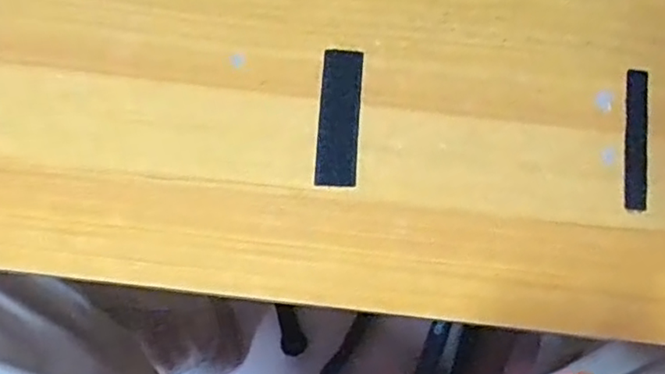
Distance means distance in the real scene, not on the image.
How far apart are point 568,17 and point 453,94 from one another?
77 millimetres

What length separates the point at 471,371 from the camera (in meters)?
0.733

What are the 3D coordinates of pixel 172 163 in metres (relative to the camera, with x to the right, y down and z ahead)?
(-0.078, -0.011, 0.304)

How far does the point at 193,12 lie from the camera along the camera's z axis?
323 mm

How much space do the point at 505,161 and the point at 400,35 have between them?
0.270 ft

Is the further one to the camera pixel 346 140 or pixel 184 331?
pixel 184 331

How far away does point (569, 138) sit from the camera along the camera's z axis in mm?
305

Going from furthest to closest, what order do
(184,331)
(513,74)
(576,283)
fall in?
(184,331)
(513,74)
(576,283)

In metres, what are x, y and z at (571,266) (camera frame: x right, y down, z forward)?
(0.110, 0.037, 0.289)

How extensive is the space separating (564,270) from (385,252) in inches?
3.25

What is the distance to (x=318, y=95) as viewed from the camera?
0.305 m

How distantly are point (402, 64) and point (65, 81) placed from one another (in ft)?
0.548

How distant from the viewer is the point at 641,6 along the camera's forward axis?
322mm

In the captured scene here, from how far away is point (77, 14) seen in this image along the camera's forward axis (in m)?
0.318

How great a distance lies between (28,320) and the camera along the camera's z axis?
345 millimetres

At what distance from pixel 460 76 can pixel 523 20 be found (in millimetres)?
48

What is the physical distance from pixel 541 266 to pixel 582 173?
5.1cm

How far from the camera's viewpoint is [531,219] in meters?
0.298

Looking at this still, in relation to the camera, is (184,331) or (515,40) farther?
(184,331)

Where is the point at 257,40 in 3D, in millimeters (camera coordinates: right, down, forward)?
(-38, -74, 317)

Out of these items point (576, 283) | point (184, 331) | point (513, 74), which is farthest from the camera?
point (184, 331)

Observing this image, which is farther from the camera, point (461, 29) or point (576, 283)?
point (461, 29)

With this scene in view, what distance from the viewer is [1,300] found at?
339 millimetres
